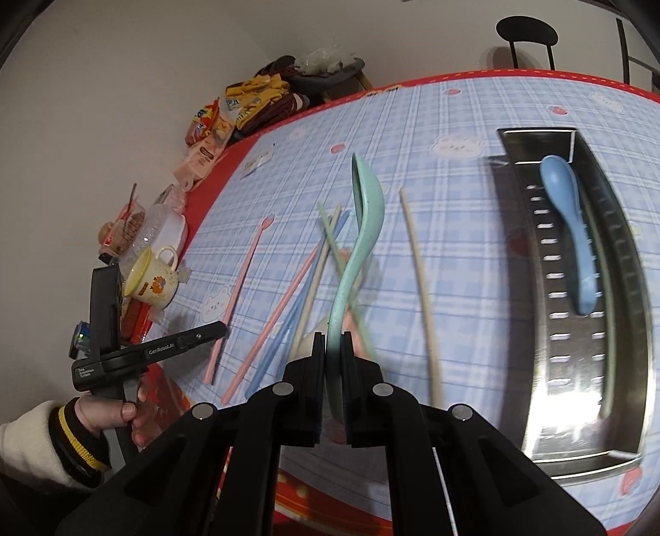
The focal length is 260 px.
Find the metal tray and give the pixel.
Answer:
(628, 287)

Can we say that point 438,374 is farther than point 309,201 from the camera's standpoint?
No

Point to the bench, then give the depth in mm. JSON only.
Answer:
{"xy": [460, 253], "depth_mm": 198}

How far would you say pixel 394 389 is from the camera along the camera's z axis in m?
0.077

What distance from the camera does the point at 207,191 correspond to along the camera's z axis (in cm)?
61.4

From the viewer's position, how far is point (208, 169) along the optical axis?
28.63 inches

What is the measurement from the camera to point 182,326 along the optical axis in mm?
359

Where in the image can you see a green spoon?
(362, 228)

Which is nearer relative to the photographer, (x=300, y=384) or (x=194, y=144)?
(x=300, y=384)

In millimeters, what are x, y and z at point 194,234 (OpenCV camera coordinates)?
(-294, -73, 507)

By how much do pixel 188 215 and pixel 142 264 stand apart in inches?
10.14

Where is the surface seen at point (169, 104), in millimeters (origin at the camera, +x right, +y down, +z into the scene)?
(-589, -601, 674)

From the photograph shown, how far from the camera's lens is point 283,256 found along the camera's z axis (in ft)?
1.013

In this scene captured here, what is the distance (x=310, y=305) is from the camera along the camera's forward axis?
0.250 metres

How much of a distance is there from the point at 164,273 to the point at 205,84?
0.874 meters

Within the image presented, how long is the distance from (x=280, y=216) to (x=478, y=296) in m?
0.279

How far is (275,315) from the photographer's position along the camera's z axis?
262mm

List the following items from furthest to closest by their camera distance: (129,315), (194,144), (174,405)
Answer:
(194,144), (129,315), (174,405)

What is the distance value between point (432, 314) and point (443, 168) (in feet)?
0.551

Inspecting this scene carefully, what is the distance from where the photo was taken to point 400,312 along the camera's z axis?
20.0cm
